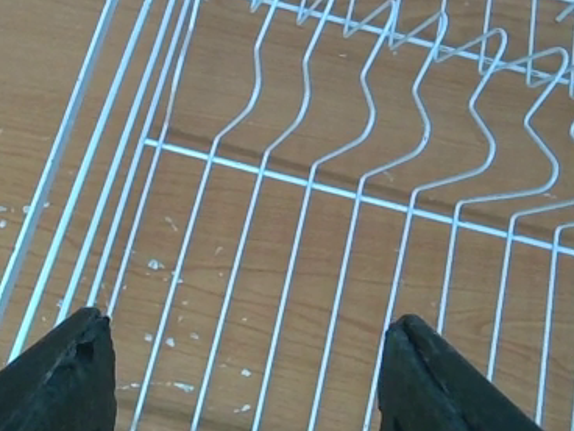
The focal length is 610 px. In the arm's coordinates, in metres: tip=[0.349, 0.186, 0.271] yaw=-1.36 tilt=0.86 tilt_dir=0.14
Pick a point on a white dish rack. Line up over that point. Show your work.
White dish rack: at (538, 67)
Spot straight below the gripper: (220, 358)
Error right in the picture ≈ 0.215 m
Error up in the picture ≈ 0.185 m
Picture right, in the arm's axes = (cos(yaw), sin(yaw)) = (cos(-1.36), sin(-1.36)) = (0.209, -0.978)
Picture up, in the arm's axes = (-sin(yaw), cos(yaw)) = (0.978, 0.209)
Move = error right × picture right + error up × picture up = 0.215 × (0.209, -0.978) + 0.185 × (0.978, 0.209) = (0.226, -0.172) m
New position = tip + move = (0.349, 0.186) + (0.226, -0.172) = (0.575, 0.014) m
Distance to move = √(0.226² + (-0.172)²) = 0.284 m
Lined up to begin with (within 0.02 m)? 0.284 ≥ 0.02, so no
